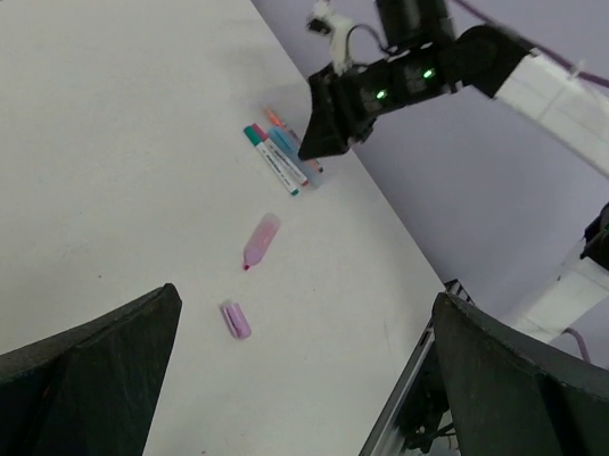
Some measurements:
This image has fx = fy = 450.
| viewer distance to the point at [44, 365] | 3.3 inches |
| camera-to-point at [337, 118] distance | 21.5 inches |
| the point at [214, 225] → the point at [402, 281] length | 14.8 inches |
